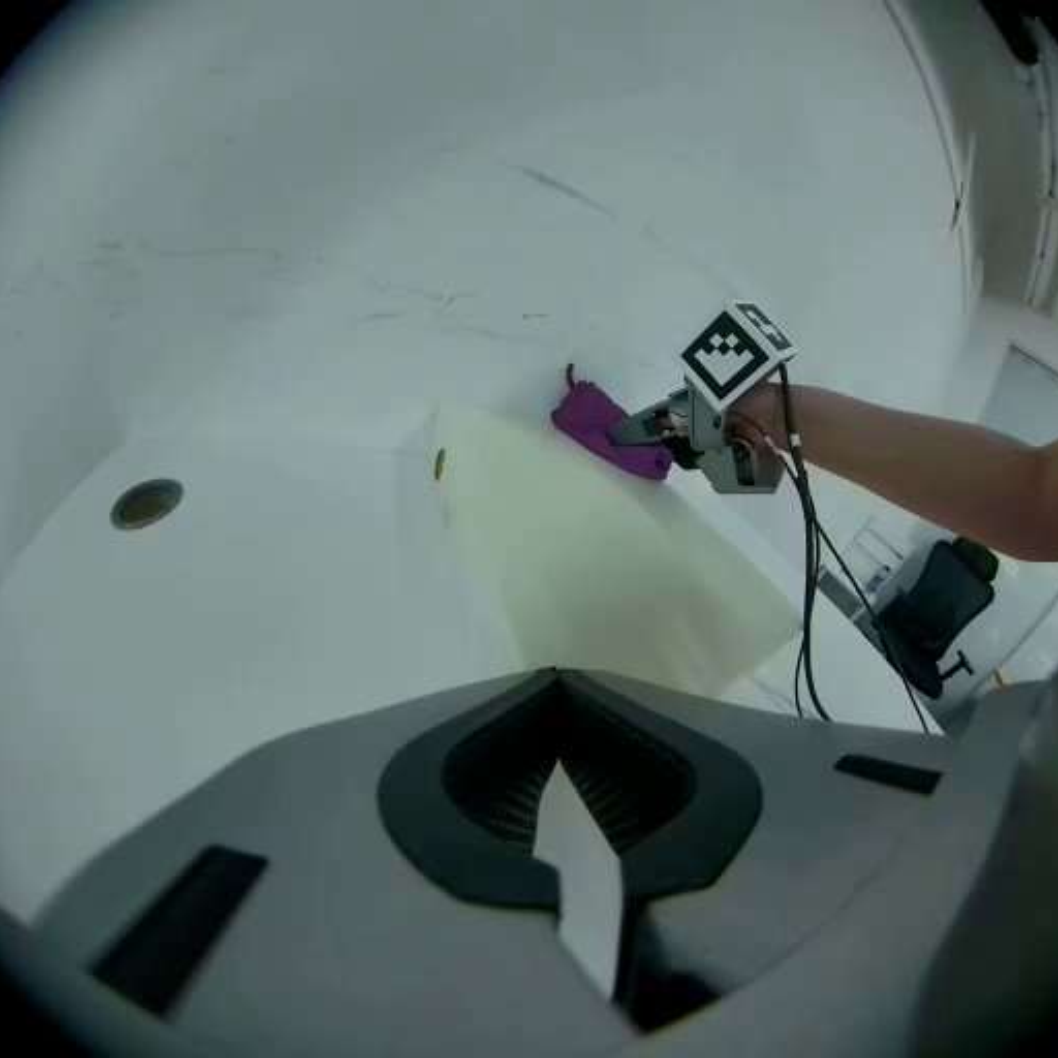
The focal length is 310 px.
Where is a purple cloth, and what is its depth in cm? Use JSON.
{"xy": [598, 424], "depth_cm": 35.5}
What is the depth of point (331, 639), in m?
0.153
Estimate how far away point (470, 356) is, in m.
0.295
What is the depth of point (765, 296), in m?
0.360
